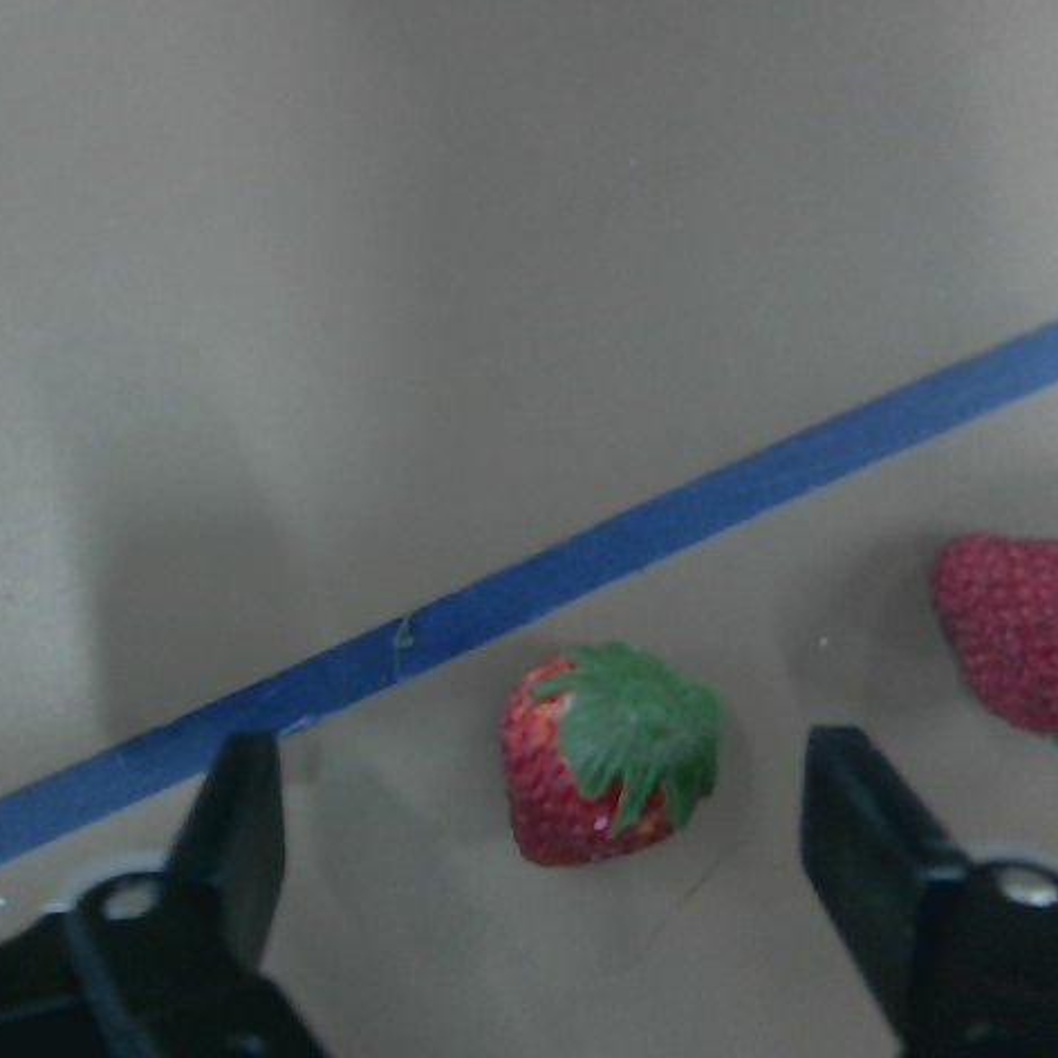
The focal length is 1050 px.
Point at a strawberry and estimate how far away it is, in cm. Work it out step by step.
Pixel: (608, 734)
Endpoints: (506, 764), (717, 737)
Size in the image = √((717 − 506)² + (764 − 737)²) = 213 px
Actual size ≈ 3.0 cm
Depth = focal length × actual size ÷ size in the image = 1050 × 3.0 ÷ 213 = 14.8 cm
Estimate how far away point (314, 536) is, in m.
0.15
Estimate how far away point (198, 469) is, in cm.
15.0
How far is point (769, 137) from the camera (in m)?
0.15
